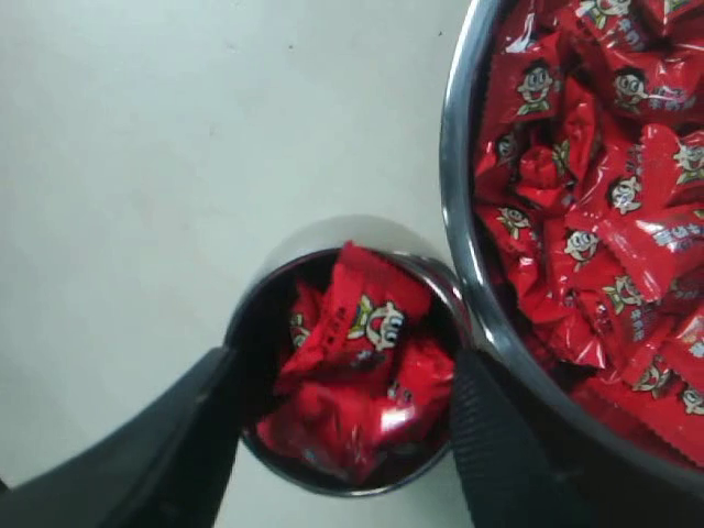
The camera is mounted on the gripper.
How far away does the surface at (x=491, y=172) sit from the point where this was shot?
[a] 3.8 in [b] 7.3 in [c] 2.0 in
[b]

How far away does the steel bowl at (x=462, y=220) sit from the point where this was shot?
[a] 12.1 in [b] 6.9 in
[b]

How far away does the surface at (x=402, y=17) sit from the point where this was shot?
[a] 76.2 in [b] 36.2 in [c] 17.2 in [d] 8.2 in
[d]

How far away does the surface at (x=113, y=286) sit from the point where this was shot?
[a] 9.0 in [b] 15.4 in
[a]

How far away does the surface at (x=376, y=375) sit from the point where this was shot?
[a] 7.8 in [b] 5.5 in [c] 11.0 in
[b]

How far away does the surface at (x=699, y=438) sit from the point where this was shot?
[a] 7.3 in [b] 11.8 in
[a]

